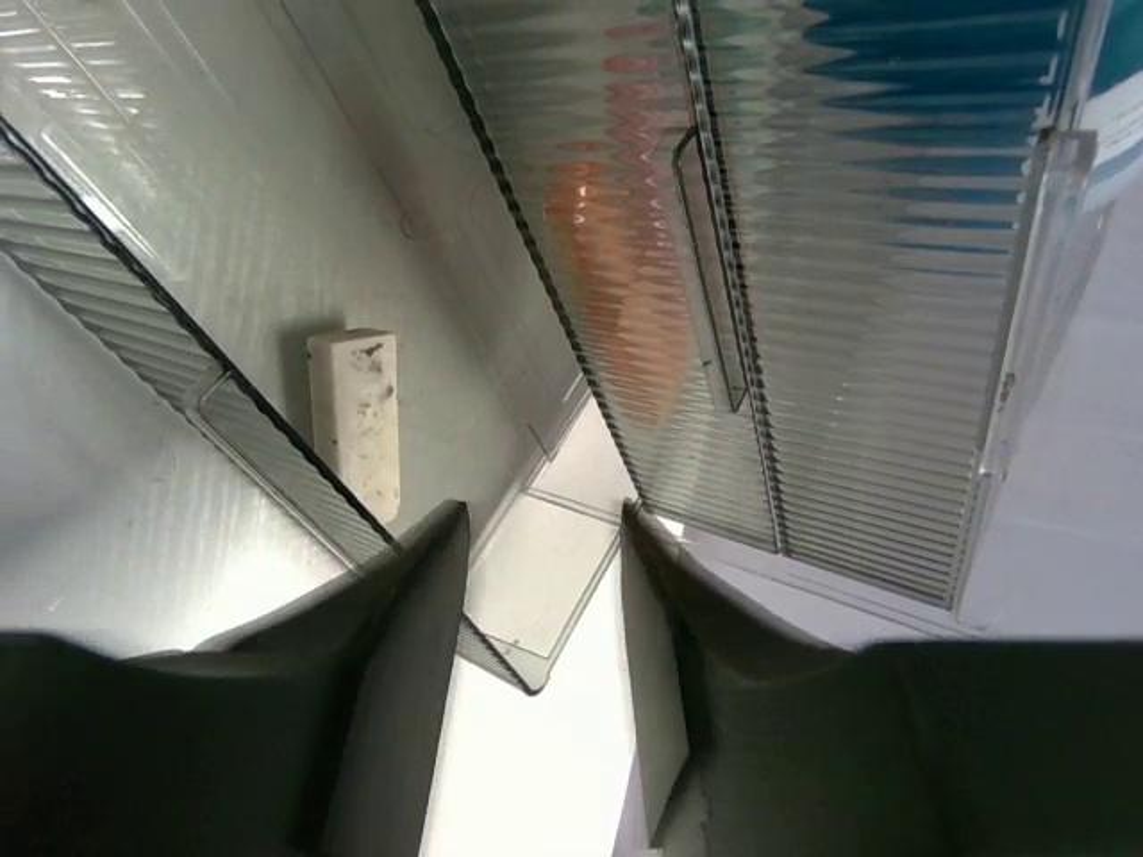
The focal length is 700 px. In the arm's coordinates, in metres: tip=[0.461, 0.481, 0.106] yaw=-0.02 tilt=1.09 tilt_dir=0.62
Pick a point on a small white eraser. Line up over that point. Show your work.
Small white eraser: at (354, 425)
Going straight down, the gripper lands at: (329, 453)
Error right in the image ~ 0.007 m
Error up in the image ~ 0.006 m
Image right, in the arm's axes = (cos(yaw), sin(yaw)) = (cos(-0.02), sin(-0.02)) = (1.000, -0.020)
Image up, in the arm's axes = (-sin(yaw), cos(yaw)) = (0.020, 1.000)
Move = error right * image right + error up * image up = 0.007 * (1.000, -0.020) + 0.006 * (0.020, 1.000) = (0.007, 0.006) m
New position = tip + move = (0.461, 0.481) + (0.007, 0.006) = (0.468, 0.487) m
Distance to move = sqrt(0.007**2 + 0.006**2) = 0.009 m
Lined up already (within 0.02 m)? 0.009 < 0.02, so yes
